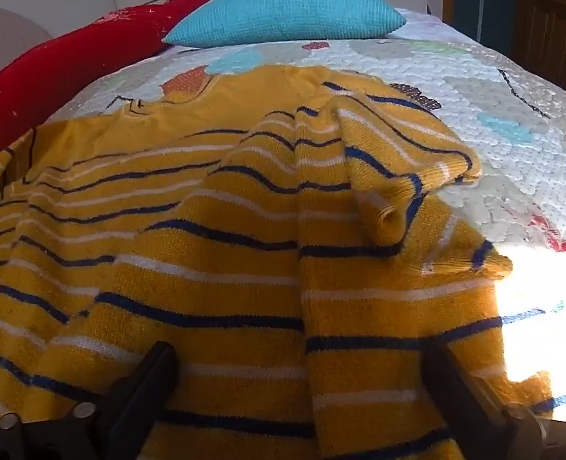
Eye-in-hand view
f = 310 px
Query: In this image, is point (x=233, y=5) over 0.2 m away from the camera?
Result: yes
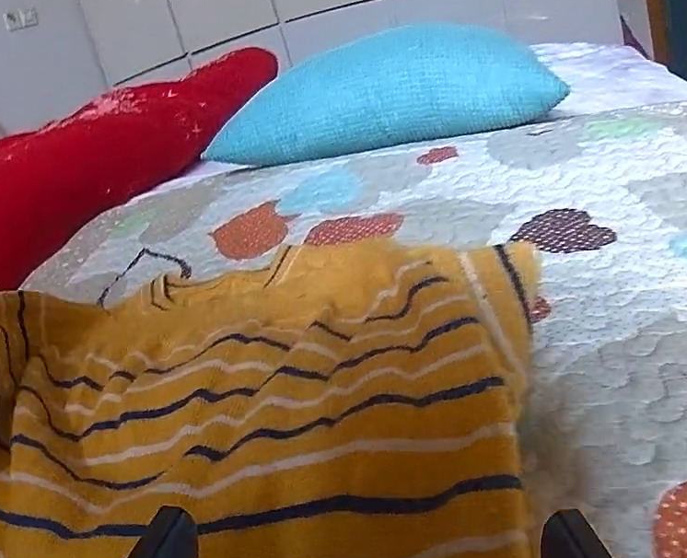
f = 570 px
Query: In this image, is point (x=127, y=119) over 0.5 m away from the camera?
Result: yes
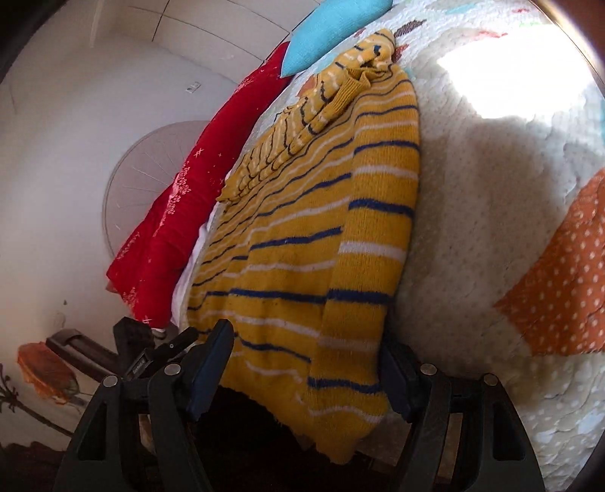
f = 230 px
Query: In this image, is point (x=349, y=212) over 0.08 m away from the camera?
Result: yes
